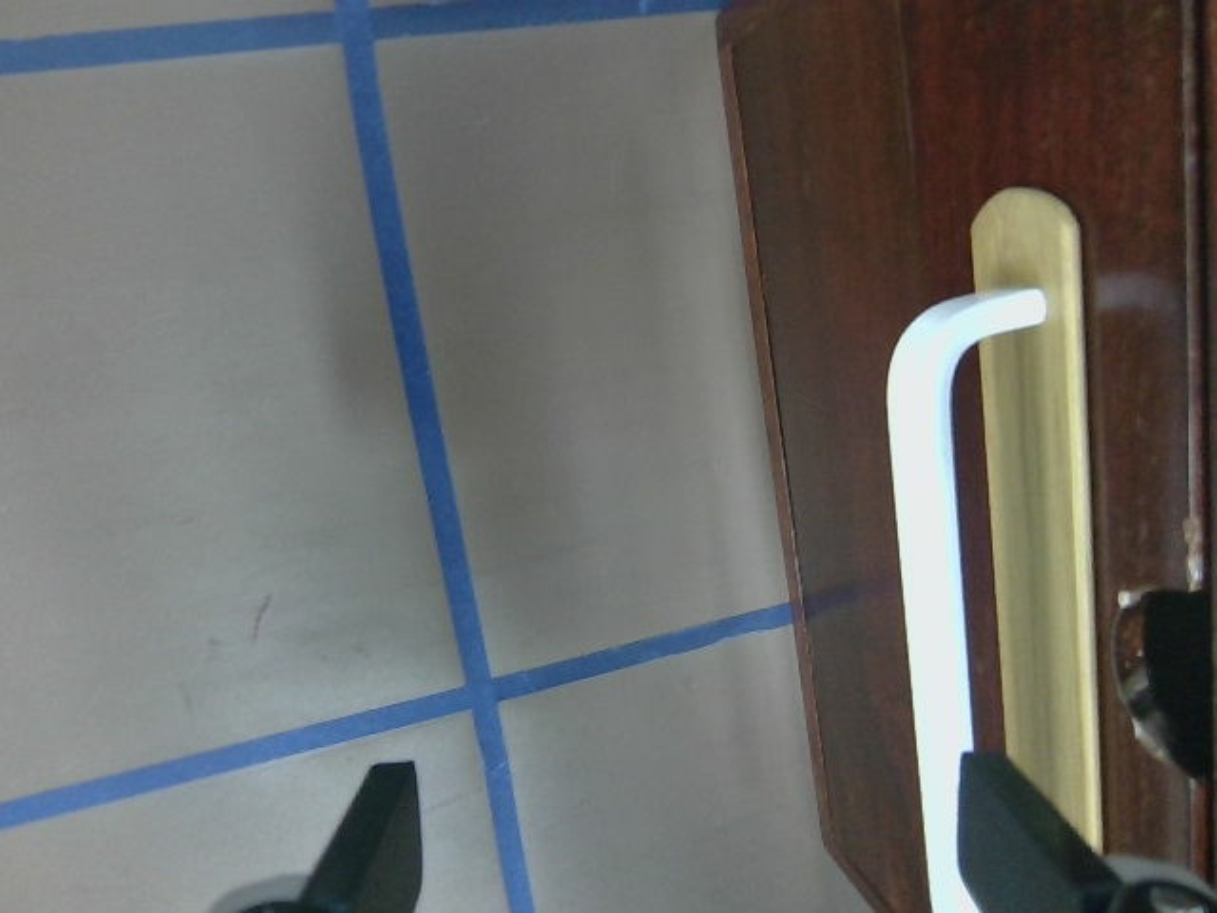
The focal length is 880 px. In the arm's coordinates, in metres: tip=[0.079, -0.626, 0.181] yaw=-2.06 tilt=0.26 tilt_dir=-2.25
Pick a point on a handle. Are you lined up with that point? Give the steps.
Handle: at (930, 573)
Spot straight below the gripper: (527, 539)
Gap right in the image ≈ 0.064 m
Gap up in the image ≈ 0.026 m (measured in the arm's xy plane; from this camera angle, the point appears below the landing spot)
Image right, in the arm's axes = (cos(yaw), sin(yaw)) = (cos(-2.06), sin(-2.06)) = (-0.470, -0.883)
Image up, in the arm's axes = (-sin(yaw), cos(yaw)) = (0.883, -0.470)
Move = gap right · image right + gap up · image up = 0.064 · (-0.470, -0.883) + 0.026 · (0.883, -0.470) = (-0.007, -0.069) m
New position = tip + move = (0.079, -0.626) + (-0.007, -0.069) = (0.072, -0.695) m
Length of the move = √((-0.007)² + (-0.069)²) = 0.069 m
Lined up (within 0.02 m)? 0.069 ≥ 0.02, so no
